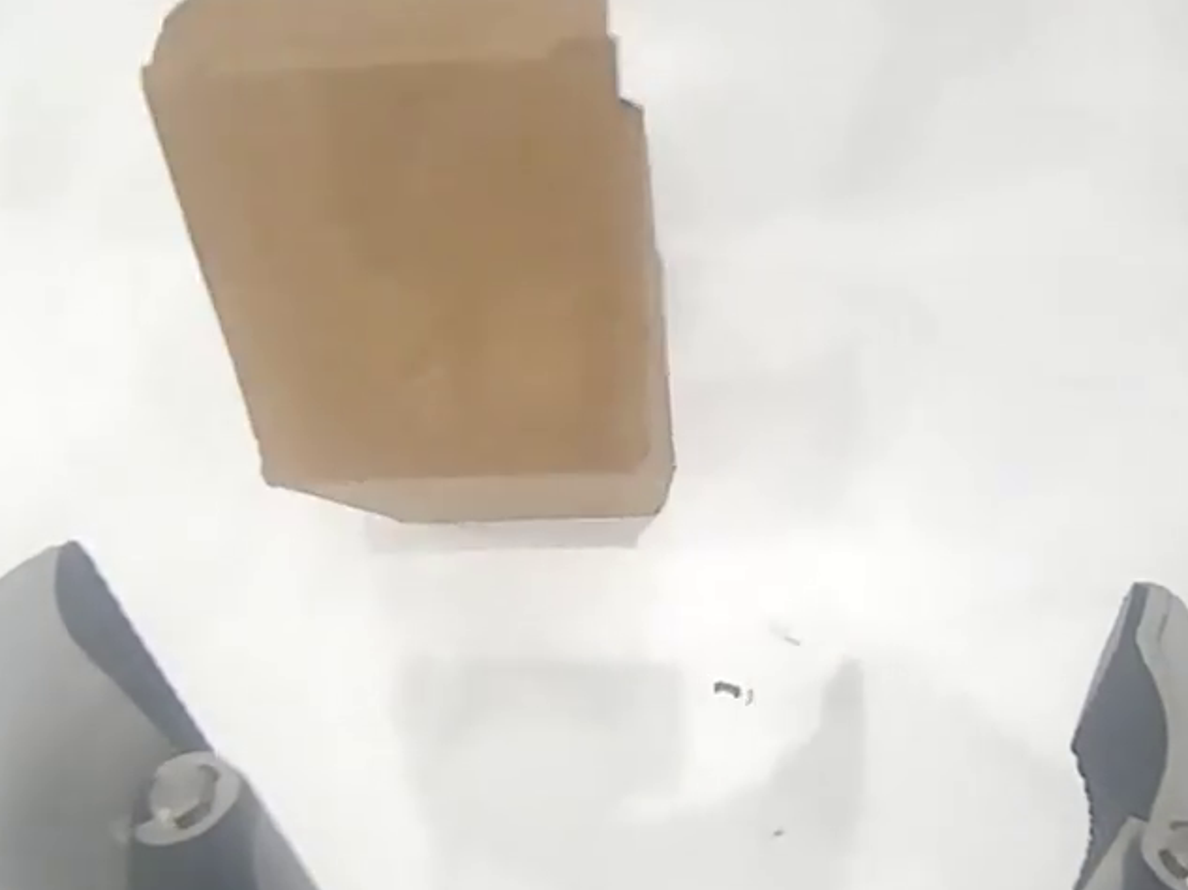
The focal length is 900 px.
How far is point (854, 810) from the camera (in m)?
0.263
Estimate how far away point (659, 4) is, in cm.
28.2
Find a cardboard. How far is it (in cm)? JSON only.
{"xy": [415, 194], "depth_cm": 16.2}
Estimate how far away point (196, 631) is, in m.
0.266
